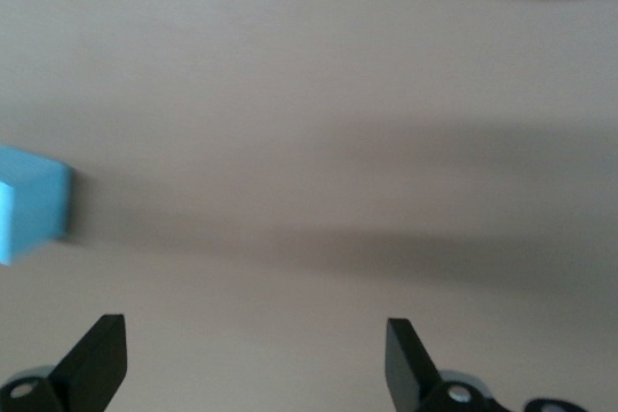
Moving forward 3.8 inches along where it's aimed, does the hand stay short of the small sky-blue matte foam cube at (0, 198)?
Answer: Yes.
which direction should the robot hand go, and how much, to face the small sky-blue matte foam cube at (0, 198) straight on
In inches, please. Use signs: + is right and down.
Answer: (-7.1, -0.9)
